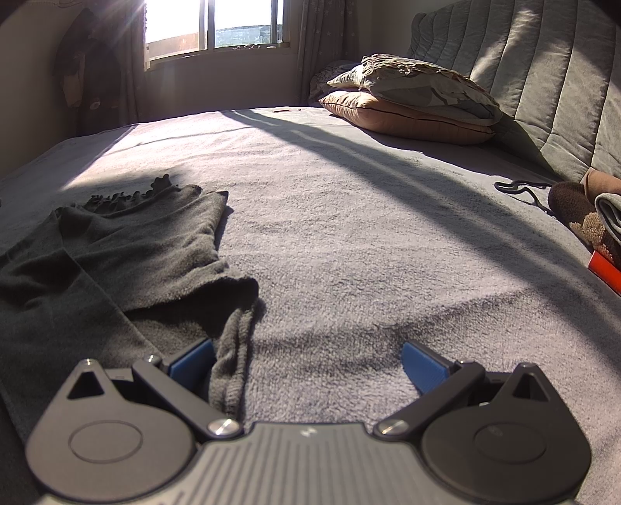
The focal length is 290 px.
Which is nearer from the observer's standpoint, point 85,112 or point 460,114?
point 460,114

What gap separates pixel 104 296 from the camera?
0.519ft

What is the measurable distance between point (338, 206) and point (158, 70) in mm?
2583

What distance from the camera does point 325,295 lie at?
17.9cm

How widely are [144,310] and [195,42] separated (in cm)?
278.1

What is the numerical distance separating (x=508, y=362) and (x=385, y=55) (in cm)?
91.2

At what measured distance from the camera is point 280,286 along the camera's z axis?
0.186 m

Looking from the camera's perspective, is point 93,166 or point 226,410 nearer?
point 226,410

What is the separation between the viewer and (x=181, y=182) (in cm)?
36.1

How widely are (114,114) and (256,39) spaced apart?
139.4 cm

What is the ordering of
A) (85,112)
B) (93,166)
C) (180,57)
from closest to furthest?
(93,166) < (85,112) < (180,57)

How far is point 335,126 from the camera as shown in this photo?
0.759 metres

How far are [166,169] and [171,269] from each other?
341mm

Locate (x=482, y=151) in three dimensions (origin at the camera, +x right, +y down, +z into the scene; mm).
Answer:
(452, -319, 612)

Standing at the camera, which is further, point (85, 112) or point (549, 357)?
point (85, 112)

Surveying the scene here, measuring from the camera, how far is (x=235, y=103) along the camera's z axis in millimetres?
2085

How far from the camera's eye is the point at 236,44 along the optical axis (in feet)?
6.253

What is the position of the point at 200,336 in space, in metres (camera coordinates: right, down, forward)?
(-0.059, 0.033, 0.145)

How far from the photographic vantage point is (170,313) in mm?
158

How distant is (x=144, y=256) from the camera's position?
203 millimetres

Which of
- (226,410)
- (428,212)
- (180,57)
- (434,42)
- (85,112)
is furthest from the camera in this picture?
(180,57)

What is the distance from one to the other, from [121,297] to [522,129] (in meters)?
0.880

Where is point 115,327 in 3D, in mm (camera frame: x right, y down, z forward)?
(-113, 31, 140)
